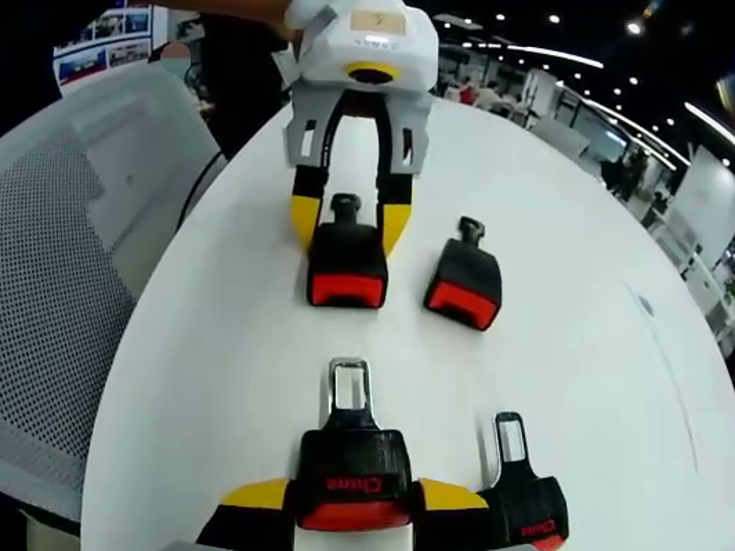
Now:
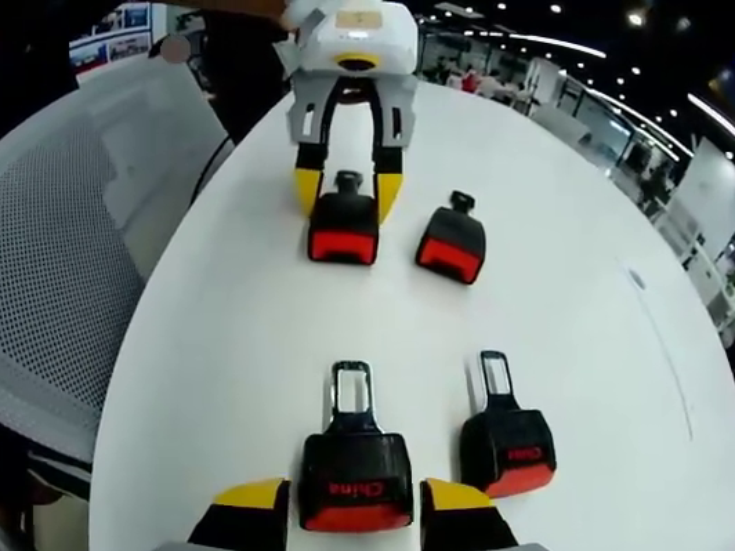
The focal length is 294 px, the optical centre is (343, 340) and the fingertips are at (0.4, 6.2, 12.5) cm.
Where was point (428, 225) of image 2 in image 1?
[439, 264]
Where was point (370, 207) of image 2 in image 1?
[373, 239]
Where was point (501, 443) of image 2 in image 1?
[514, 519]
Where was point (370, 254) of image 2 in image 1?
[378, 298]
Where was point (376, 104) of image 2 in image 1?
[385, 123]
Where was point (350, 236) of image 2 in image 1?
[355, 279]
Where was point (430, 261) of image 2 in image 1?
[441, 306]
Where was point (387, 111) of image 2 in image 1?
[397, 132]
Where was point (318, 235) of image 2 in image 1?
[319, 277]
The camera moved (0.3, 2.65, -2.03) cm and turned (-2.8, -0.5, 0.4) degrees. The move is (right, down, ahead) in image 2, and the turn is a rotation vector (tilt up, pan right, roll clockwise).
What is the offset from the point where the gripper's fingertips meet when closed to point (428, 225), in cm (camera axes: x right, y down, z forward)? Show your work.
In image 1: (439, 264)
Lens distortion: too large to triangulate
Depth by eye ≈ 20.9 cm
Right of the camera ≈ 6.6 cm
Down from the camera ≈ -8.9 cm
From the fingertips = (right, down, depth) − fingertips = (6.6, -8.9, 20.9) − (0.4, 6.2, 12.5) = (6.2, -15.1, 8.4) cm
Would closing now pinch that exact spot? no
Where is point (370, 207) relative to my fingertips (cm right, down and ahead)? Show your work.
In image 1: (373, 239)
Lens distortion: too large to triangulate
Depth by eye ≈ 21.4 cm
Right of the camera ≈ 2.1 cm
Down from the camera ≈ -10.5 cm
From the fingertips = (right, down, depth) − fingertips = (2.1, -10.5, 21.4) − (0.4, 6.2, 12.5) = (1.7, -16.7, 8.9) cm
Would closing now pinch that exact spot? no
